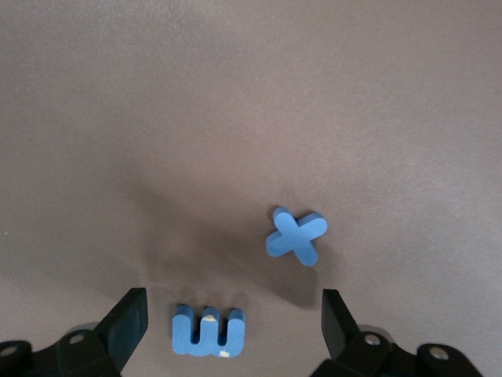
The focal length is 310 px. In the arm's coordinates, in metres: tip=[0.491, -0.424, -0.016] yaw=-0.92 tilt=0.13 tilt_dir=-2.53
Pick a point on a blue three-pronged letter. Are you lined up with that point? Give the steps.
Blue three-pronged letter: pixel (209, 331)
Going straight down, the gripper lands at: (234, 306)
Offset right in the image ≈ -0.012 m
Offset up in the image ≈ -0.004 m
Image right, in the arm's axes = (cos(yaw), sin(yaw)) = (cos(-0.92), sin(-0.92)) = (0.606, -0.796)
Image up, in the arm's axes = (-sin(yaw), cos(yaw)) = (0.796, 0.606)
Move = offset right · image right + offset up · image up = -0.012 · (0.606, -0.796) + (-0.004) · (0.796, 0.606) = (-0.010, 0.007) m
New position = tip + move = (0.491, -0.424) + (-0.010, 0.007) = (0.481, -0.417) m
Length of the move = √((-0.010)² + 0.007²) = 0.012 m
Lined up (within 0.02 m)? 0.012 < 0.02, so yes
